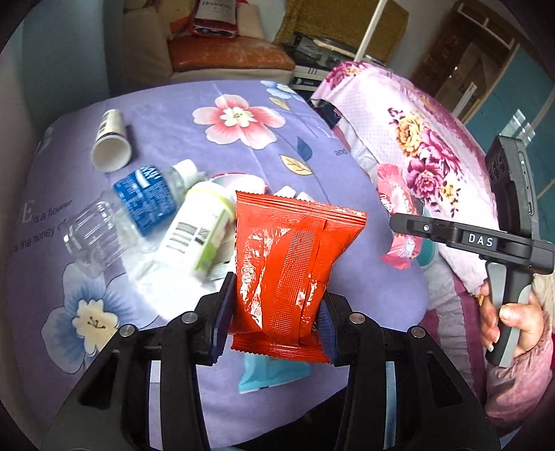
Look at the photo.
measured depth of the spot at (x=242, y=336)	10.4 cm
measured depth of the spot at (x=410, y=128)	47.9 cm
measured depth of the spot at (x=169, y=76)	68.2 cm
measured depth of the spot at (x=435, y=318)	50.5 cm
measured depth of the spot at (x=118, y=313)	15.6 cm
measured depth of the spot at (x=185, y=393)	4.2 cm
